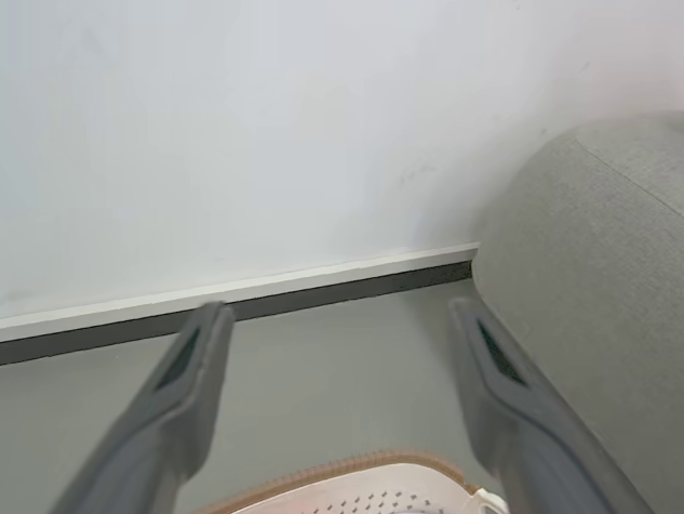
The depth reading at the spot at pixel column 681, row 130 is 55.0 cm.
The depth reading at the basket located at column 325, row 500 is 43.0 cm.
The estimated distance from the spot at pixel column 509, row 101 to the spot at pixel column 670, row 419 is 41.9 cm.
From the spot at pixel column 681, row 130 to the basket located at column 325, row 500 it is 50.8 cm.
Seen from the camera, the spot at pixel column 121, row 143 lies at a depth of 52.3 cm.
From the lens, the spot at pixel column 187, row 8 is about 47.4 cm away.
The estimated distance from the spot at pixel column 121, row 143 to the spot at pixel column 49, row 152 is 6.7 cm.
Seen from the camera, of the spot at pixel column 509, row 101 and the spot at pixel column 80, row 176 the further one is the spot at pixel column 509, row 101.
